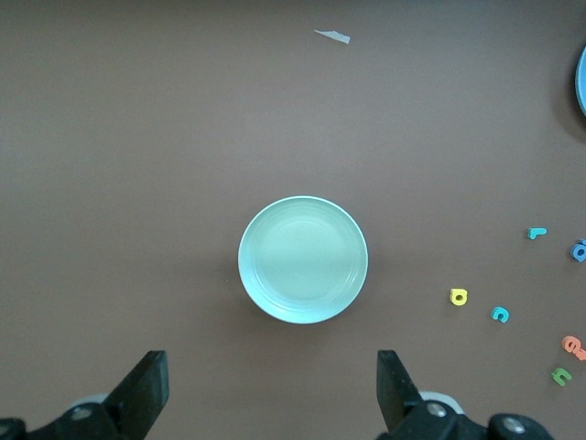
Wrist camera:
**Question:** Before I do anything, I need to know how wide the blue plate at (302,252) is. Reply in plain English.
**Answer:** 196 millimetres wide.

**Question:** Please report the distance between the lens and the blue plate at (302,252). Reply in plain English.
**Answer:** Somewhere near 562 millimetres.

